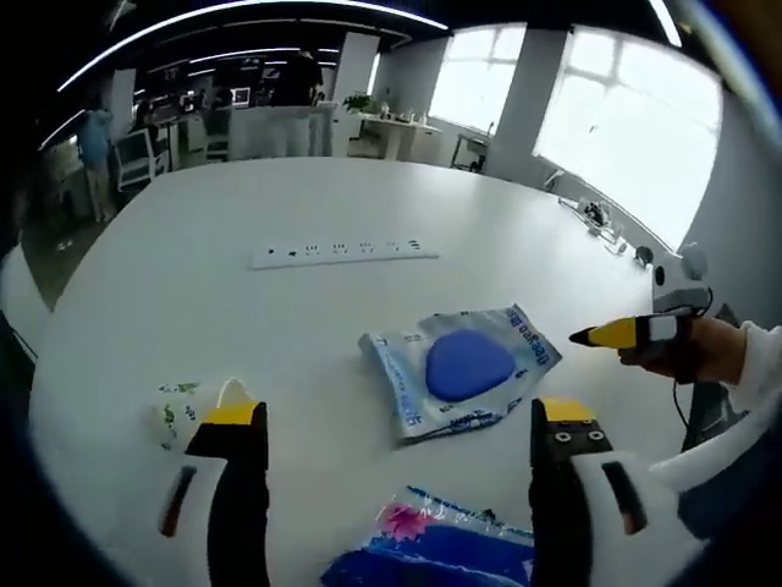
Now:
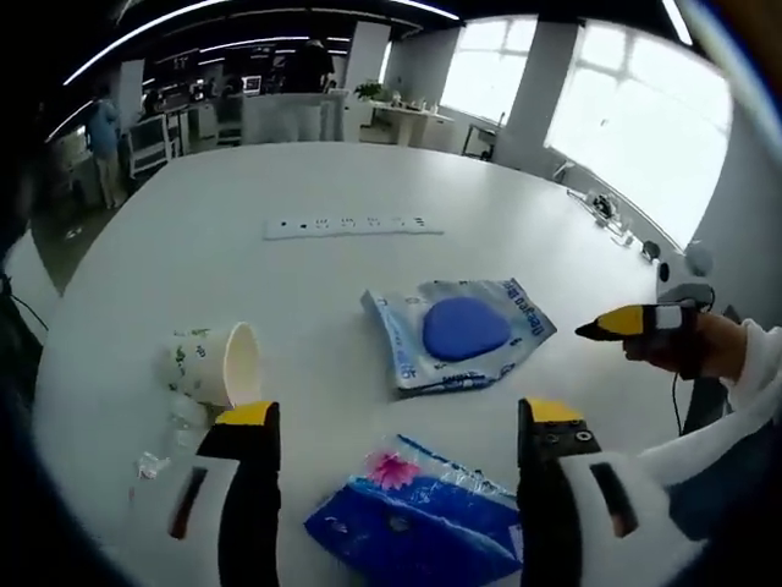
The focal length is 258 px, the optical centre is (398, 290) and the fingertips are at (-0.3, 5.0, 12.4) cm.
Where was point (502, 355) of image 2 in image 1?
[508, 389]
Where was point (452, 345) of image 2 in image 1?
[456, 383]
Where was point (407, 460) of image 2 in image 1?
[419, 510]
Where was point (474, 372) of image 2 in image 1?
[481, 411]
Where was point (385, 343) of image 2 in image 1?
[387, 387]
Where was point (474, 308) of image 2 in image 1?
[477, 341]
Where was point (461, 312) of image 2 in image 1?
[463, 346]
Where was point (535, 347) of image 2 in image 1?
[541, 378]
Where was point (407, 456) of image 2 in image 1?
[418, 506]
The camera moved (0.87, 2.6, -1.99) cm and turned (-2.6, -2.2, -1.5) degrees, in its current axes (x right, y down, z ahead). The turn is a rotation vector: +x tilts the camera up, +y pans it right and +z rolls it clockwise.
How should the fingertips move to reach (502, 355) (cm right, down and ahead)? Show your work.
Same point in image 1: (508, 389)
Lens distortion: too large to triangulate
Depth by eye: about 25.9 cm
Right of the camera: about 11.4 cm
Down from the camera: about 7.0 cm
Offset = (right, down, depth) - fingertips = (11.4, 7.0, 25.9) - (-0.3, 5.0, 12.4) = (11.7, 2.0, 13.5) cm
Is that point where the fingertips would close? no
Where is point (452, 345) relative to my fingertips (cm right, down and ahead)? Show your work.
Same point in image 1: (456, 383)
Lens distortion: too large to triangulate
Depth by eye: about 25.1 cm
Right of the camera: about 5.4 cm
Down from the camera: about 5.5 cm
Offset = (right, down, depth) - fingertips = (5.4, 5.5, 25.1) - (-0.3, 5.0, 12.4) = (5.7, 0.5, 12.7) cm
Is that point where the fingertips would close? no
